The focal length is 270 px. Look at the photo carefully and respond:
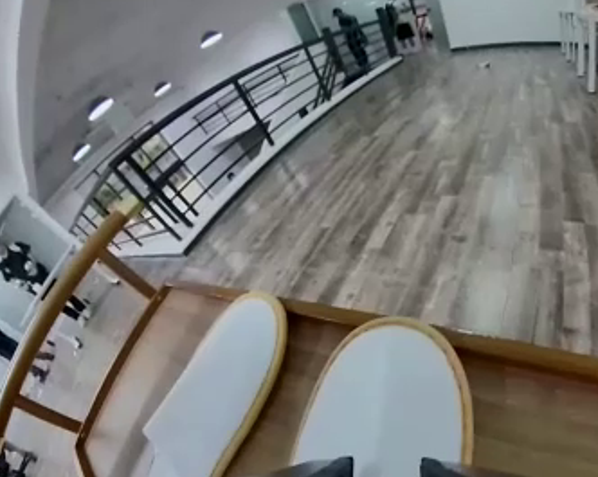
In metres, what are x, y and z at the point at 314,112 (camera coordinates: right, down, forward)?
(0.156, -1.824, 4.094)

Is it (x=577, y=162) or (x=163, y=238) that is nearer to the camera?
(x=577, y=162)

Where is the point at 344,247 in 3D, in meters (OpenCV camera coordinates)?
(0.231, 0.041, 1.421)

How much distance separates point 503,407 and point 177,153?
3.70 meters

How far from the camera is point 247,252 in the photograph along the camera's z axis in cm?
196.4

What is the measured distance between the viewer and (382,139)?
7.648ft

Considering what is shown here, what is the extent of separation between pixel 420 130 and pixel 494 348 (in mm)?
2415

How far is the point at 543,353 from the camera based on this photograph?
0.323 ft

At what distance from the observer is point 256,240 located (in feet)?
6.63

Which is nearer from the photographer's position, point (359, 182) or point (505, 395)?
point (505, 395)

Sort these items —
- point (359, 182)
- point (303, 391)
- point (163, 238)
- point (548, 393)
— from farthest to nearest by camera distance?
1. point (163, 238)
2. point (359, 182)
3. point (303, 391)
4. point (548, 393)

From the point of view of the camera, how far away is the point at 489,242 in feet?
3.16

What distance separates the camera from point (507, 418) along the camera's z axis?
92 millimetres

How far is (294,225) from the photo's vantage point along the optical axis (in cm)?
188.3

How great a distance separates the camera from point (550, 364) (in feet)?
0.30

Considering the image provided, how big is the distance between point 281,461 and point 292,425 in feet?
0.09

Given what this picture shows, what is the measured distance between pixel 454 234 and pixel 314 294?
0.70 meters

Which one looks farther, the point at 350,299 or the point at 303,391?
the point at 350,299

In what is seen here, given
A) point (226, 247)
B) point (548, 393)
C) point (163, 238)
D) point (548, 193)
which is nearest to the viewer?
point (548, 393)

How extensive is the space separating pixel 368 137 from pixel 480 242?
70.01 inches

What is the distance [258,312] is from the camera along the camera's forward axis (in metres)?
0.24

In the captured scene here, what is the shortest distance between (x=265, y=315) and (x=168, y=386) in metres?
0.15

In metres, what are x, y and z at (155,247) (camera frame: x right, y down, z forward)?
(-1.598, 0.032, 3.135)
